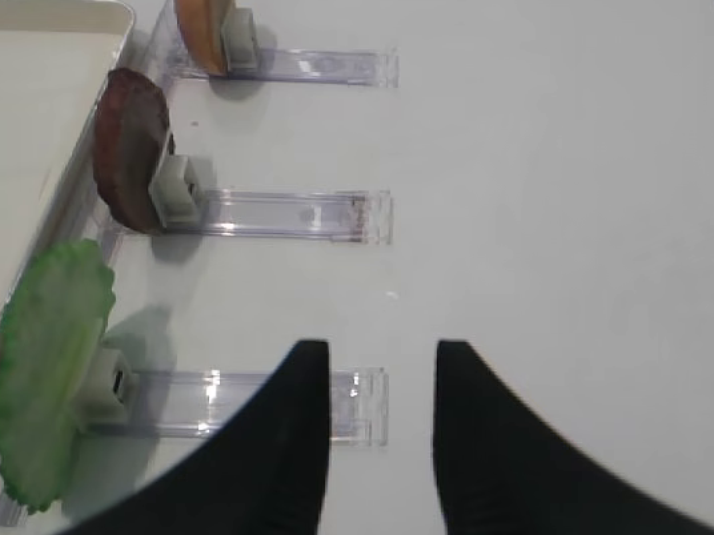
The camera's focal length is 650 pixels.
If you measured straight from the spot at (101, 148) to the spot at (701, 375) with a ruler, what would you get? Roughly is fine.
33 centimeters

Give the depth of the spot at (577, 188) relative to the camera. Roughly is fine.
42 centimeters

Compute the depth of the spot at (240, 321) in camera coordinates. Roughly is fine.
36 centimeters

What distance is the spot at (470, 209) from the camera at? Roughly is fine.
41 centimeters

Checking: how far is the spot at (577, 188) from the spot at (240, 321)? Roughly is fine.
23 centimeters

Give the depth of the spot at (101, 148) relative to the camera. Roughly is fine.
33 centimeters

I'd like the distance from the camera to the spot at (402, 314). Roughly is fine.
37 centimeters

